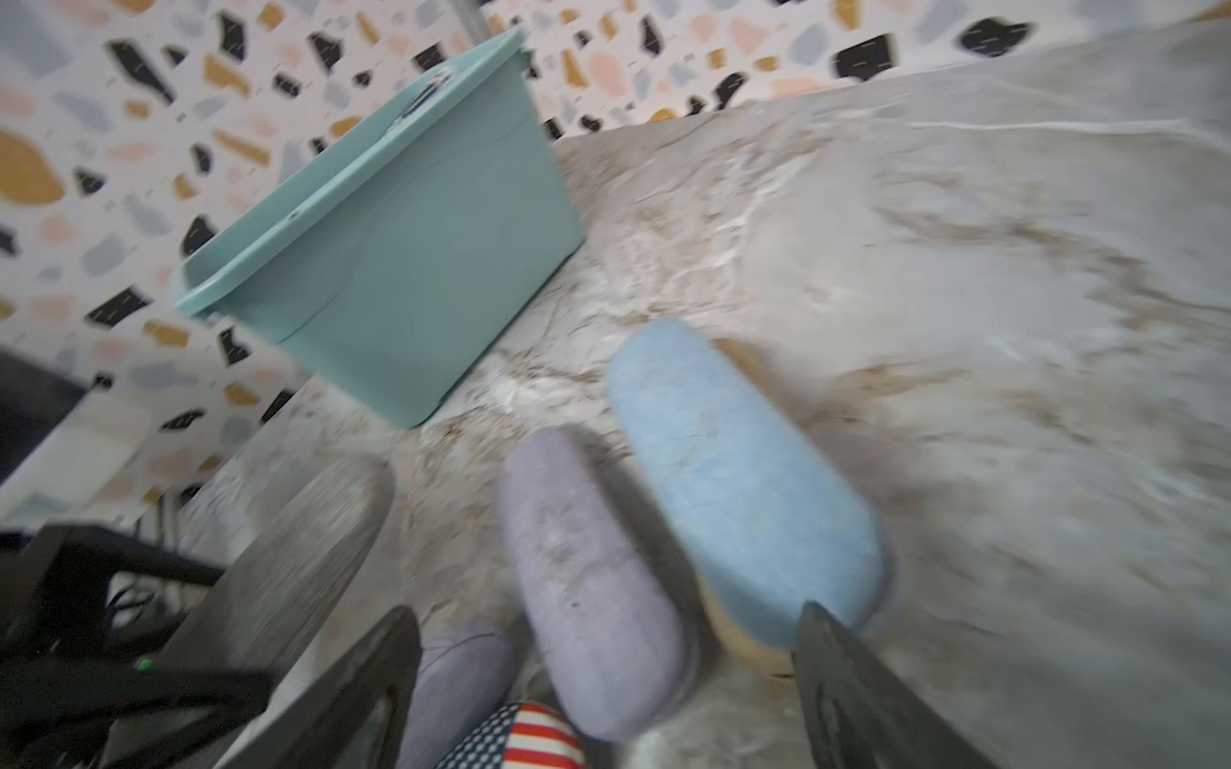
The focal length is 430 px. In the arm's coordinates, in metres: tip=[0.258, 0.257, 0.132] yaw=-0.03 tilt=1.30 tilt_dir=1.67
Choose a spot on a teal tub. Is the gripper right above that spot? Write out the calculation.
Teal tub: pixel (391, 257)
Going straight down, the gripper lands at: (732, 730)
Error right in the picture ≈ -0.172 m
Error up in the picture ≈ 0.255 m
Picture right, in the arm's axes = (cos(yaw), sin(yaw)) = (cos(-0.03), sin(-0.03)) = (1.000, -0.030)
Picture up, in the arm's axes = (-sin(yaw), cos(yaw)) = (0.030, 1.000)
Move = error right · picture right + error up · picture up = -0.172 · (1.000, -0.030) + 0.255 · (0.030, 1.000) = (-0.164, 0.260) m
Goal = tip + move = (0.258, 0.257) + (-0.164, 0.260) = (0.094, 0.517) m
Distance to move = √((-0.164)² + 0.260²) = 0.307 m
Lined up (within 0.02 m)? 0.307 ≥ 0.02, so no
